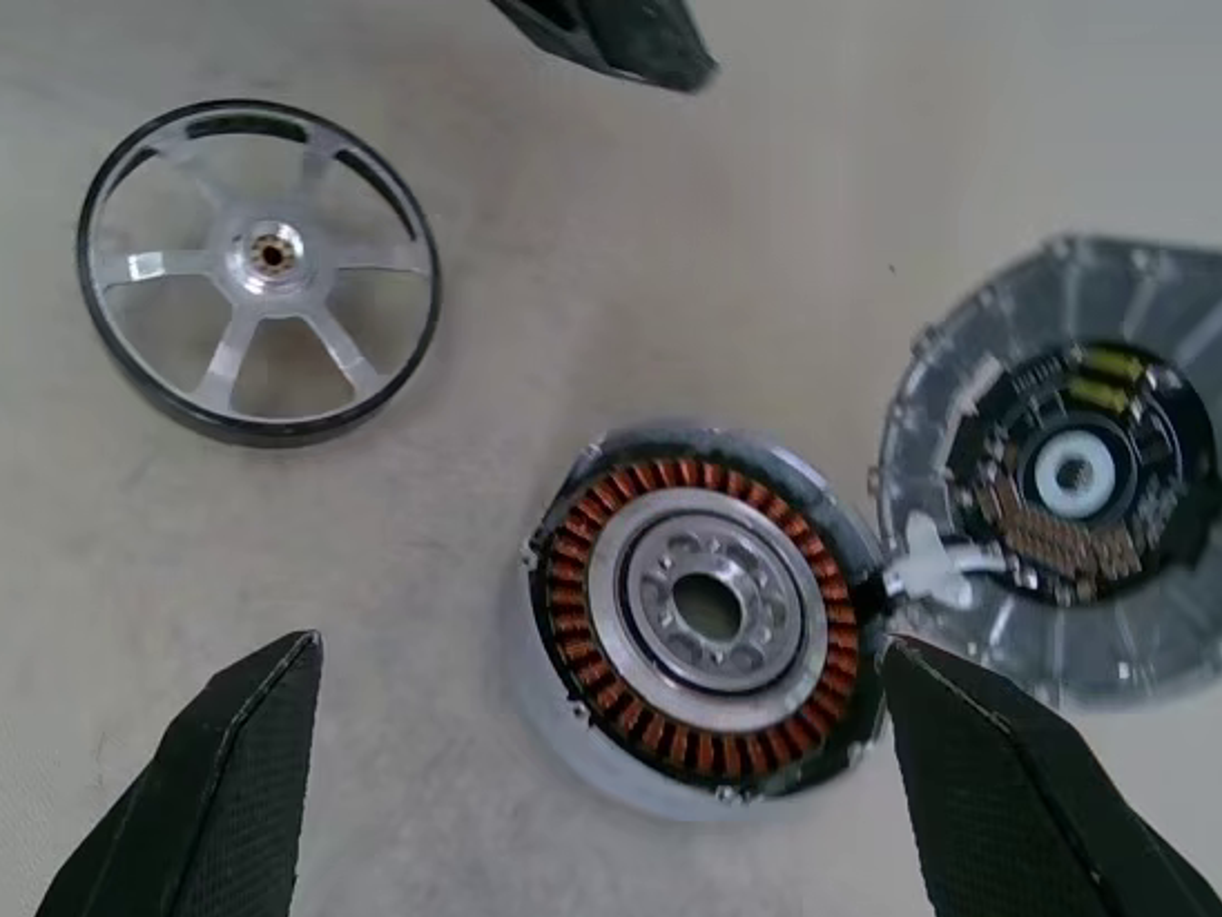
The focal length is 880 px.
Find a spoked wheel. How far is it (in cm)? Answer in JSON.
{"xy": [277, 257], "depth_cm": 21.3}
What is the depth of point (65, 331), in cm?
20.5
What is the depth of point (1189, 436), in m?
0.149
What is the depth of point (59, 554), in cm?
18.3
